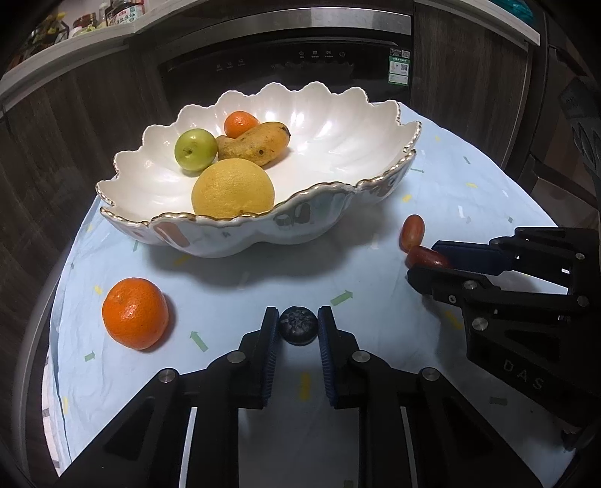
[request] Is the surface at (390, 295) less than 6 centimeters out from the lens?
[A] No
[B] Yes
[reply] [A]
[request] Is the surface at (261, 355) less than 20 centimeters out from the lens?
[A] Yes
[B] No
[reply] [A]
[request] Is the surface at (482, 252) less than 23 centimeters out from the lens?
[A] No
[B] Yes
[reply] [B]
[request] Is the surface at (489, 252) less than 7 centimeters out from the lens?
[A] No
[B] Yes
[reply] [A]
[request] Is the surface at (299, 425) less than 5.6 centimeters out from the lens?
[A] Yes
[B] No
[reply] [B]
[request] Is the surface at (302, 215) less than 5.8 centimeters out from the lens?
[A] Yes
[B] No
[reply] [B]
